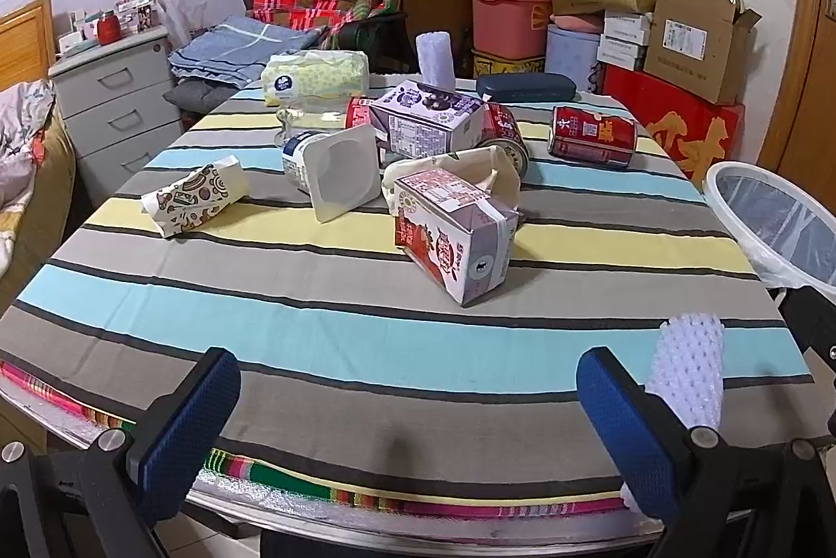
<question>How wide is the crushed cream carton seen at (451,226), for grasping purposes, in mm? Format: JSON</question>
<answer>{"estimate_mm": 80}</answer>
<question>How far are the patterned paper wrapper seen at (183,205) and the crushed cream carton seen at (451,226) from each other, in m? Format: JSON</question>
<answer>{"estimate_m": 0.191}</answer>
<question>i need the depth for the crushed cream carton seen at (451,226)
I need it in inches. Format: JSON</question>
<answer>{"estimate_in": 8.2}</answer>
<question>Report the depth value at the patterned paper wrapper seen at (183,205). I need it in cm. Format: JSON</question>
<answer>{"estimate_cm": 26.1}</answer>
